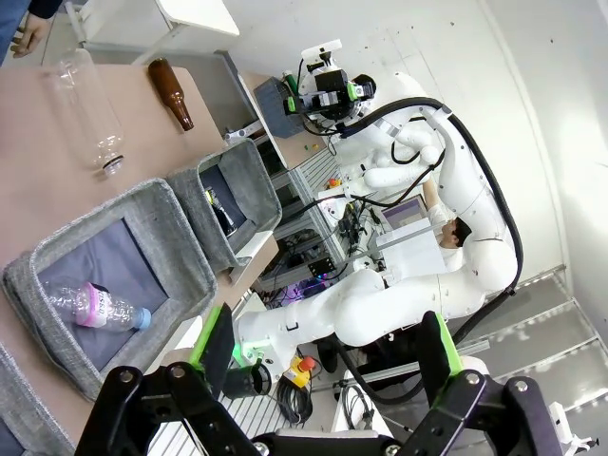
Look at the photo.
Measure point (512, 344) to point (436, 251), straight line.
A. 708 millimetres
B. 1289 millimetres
B

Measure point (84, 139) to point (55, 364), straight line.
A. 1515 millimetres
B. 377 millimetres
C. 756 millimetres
B

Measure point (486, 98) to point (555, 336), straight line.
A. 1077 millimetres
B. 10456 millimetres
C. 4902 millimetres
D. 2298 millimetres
D

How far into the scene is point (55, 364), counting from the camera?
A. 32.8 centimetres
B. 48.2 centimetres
A

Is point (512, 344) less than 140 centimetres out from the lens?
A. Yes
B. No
B

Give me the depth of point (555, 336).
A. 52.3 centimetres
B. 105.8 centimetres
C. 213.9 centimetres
C

